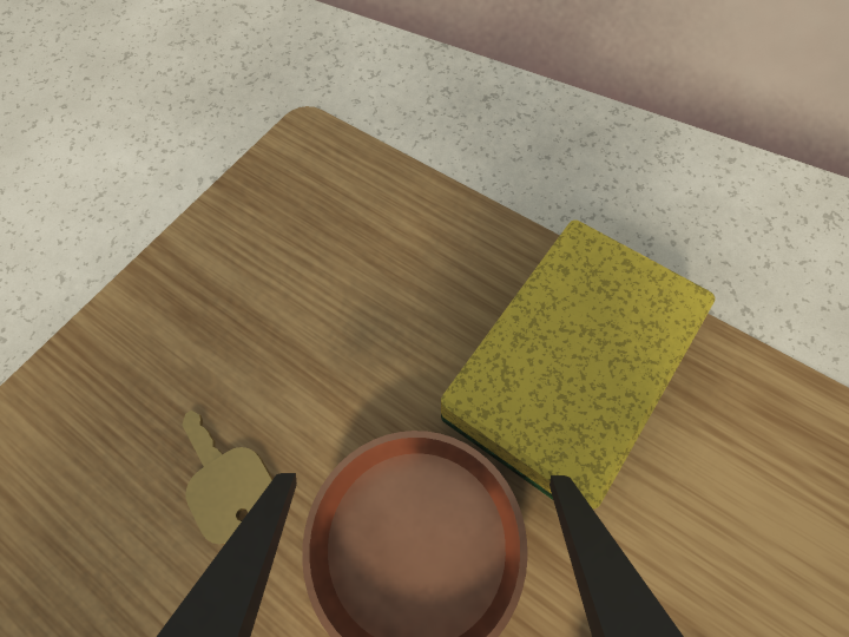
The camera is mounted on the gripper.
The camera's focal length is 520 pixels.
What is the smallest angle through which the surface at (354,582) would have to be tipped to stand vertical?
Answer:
90 deg.
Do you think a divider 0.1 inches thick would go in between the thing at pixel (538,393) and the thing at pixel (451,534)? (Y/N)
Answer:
Y.
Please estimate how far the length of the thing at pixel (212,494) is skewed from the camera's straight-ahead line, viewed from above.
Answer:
32 deg.
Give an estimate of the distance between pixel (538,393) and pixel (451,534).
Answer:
2.1 inches.
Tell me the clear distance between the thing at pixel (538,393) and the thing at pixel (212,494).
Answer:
2.4 inches.
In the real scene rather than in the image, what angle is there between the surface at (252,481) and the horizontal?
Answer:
0 deg.
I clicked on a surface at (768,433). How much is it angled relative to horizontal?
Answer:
0 deg.
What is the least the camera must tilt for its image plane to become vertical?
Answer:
65 deg.
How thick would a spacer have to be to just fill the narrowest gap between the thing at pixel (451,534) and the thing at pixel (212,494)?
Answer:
0.7 inches.
